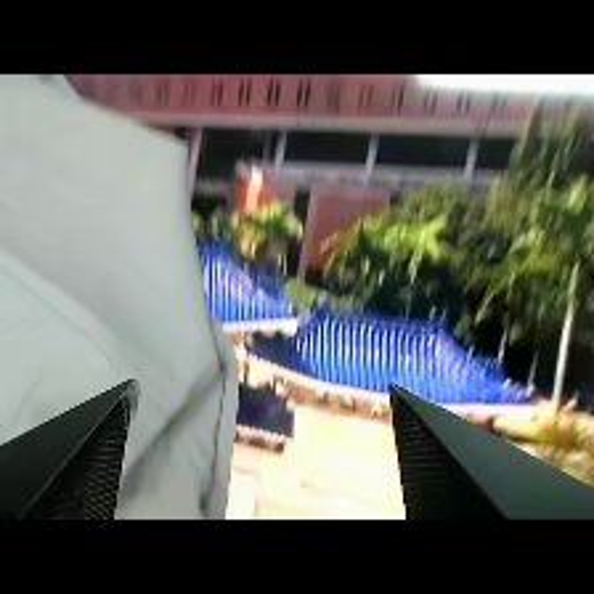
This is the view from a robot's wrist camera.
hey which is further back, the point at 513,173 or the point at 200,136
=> point at 200,136
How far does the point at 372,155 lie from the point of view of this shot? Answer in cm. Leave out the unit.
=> 29.4
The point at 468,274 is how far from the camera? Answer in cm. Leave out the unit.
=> 28.2
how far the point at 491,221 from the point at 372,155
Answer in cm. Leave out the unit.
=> 6.4
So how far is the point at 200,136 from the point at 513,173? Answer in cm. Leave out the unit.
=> 15.7
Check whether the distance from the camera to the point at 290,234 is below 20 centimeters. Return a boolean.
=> False
